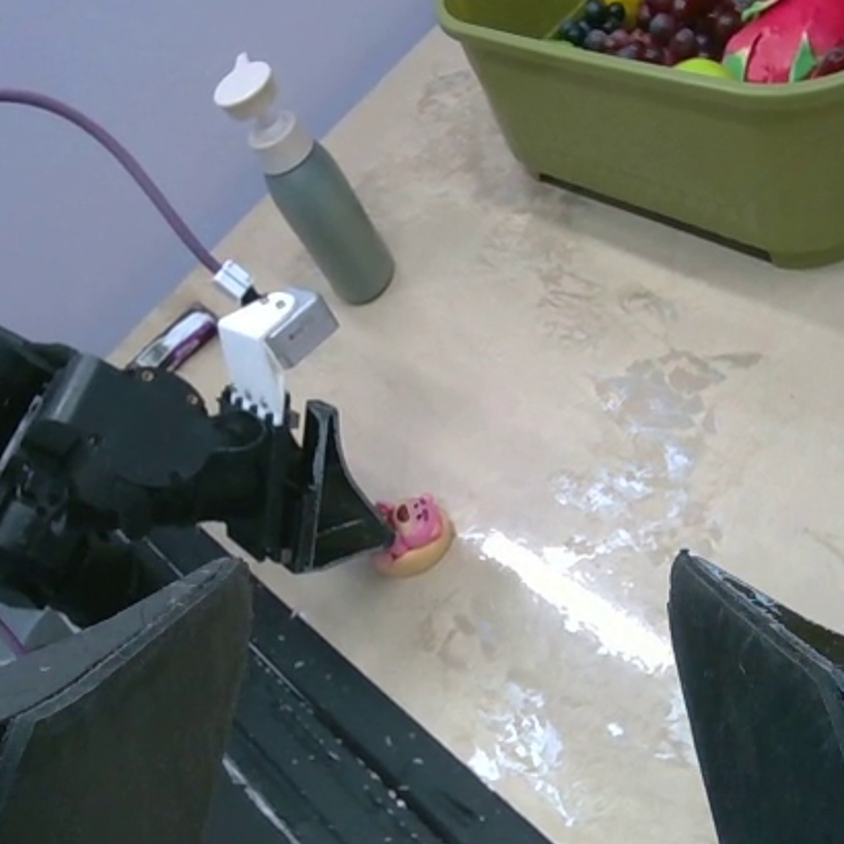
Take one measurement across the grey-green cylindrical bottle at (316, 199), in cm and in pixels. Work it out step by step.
Actual size ~ 21.1 cm
Edges: (233, 70), (377, 295)
Size in pixels = sqrt((377 - 233)**2 + (295 - 70)**2) = 267 px
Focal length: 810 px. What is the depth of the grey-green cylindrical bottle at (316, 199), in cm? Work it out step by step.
Distance from the camera = focal length * actual size / size in pixels = 810 * 21.1 / 267 = 64.0 cm
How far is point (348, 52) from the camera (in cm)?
90.5
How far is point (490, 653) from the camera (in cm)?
52.1
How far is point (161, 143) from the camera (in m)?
0.80
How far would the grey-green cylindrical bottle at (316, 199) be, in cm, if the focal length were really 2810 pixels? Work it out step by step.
Distance from the camera = focal length * actual size / size in pixels = 2810 * 21.1 / 267 = 222.1 cm
